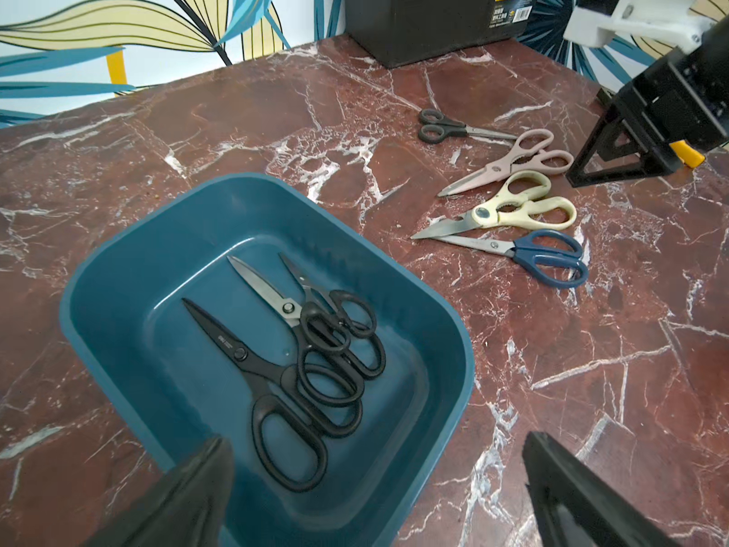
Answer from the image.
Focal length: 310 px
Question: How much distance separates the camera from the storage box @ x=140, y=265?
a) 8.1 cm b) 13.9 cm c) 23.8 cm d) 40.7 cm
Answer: c) 23.8 cm

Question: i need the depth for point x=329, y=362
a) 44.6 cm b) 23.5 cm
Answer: b) 23.5 cm

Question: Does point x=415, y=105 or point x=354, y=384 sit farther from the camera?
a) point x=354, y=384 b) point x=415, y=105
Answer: b) point x=415, y=105

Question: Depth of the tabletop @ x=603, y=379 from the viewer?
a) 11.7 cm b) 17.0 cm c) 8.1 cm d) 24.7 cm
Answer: d) 24.7 cm

